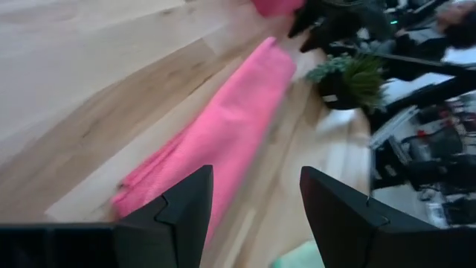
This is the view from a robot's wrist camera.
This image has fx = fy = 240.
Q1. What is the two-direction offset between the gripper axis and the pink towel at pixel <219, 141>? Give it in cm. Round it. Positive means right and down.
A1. (-3, 3)

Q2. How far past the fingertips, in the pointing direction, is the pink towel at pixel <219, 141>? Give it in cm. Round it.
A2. 12

